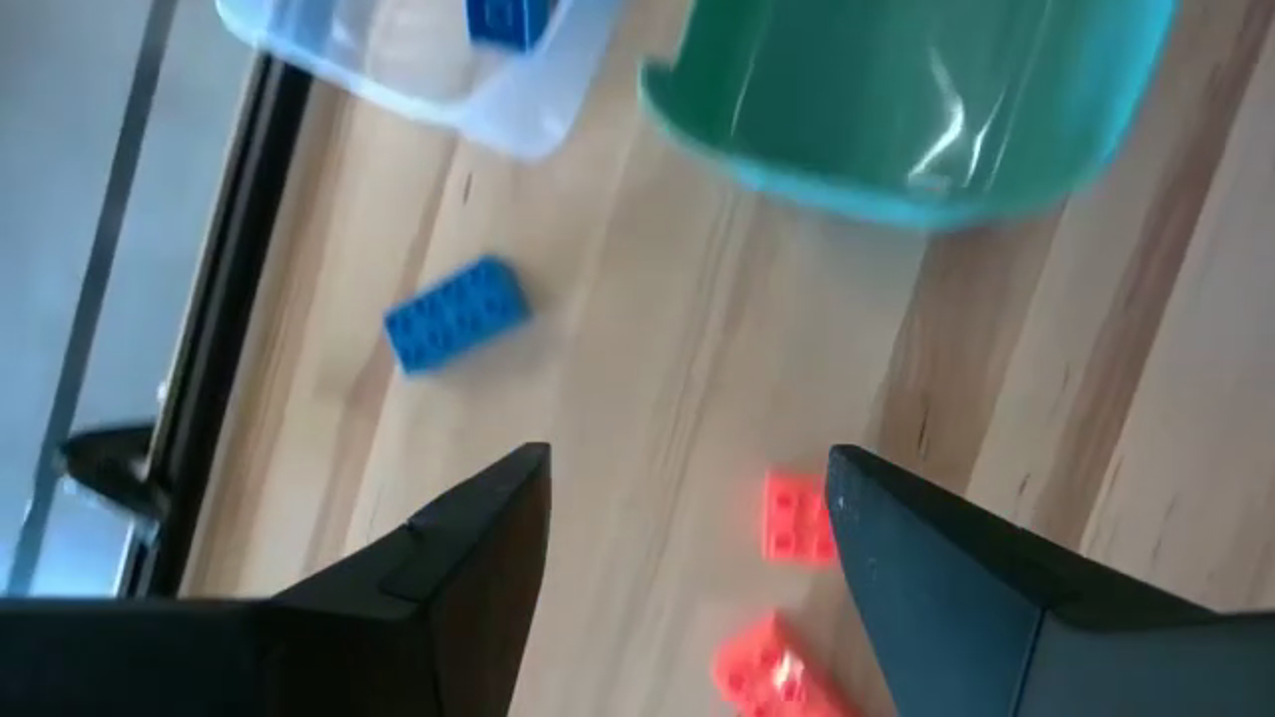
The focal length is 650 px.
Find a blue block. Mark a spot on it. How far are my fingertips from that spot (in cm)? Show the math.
Where the fingertips would meet: pixel (702, 477), depth ≈ 11.0 cm
Blue block: pixel (463, 311), depth ≈ 29.6 cm
Forward = object depth − fingertip depth = 29.6 − 11.0 = 18.6 cm
Right of the fingertips ≈ -9.2 cm
Down from the fingertips ≈ -4.3 cm
Total distance = √(forward² + right² + down²) = √(18.6² + (-9.2)² + (-4.3)²) = 21.2 cm
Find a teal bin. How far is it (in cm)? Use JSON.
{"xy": [919, 112], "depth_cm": 25.8}
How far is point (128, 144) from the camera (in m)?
1.501
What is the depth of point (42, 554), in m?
1.598
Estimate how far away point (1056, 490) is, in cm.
24.8
